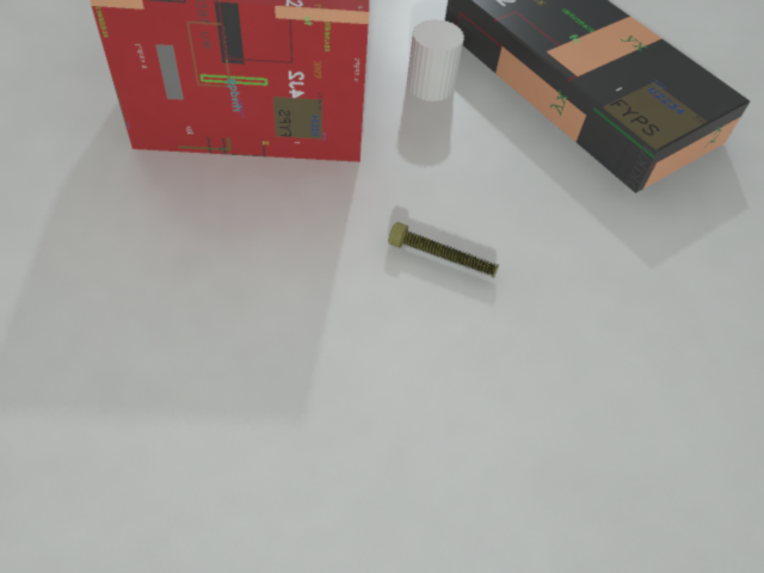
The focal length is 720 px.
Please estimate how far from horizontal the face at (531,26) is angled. 0 deg.
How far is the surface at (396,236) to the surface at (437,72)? 9.1 centimeters.
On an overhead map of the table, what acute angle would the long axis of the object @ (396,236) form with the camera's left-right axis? 23 deg.
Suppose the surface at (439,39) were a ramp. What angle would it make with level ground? 0 deg.
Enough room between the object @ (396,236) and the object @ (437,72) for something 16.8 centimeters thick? No.
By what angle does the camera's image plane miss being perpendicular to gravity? 36 deg.
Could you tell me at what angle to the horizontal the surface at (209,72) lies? 90 deg.
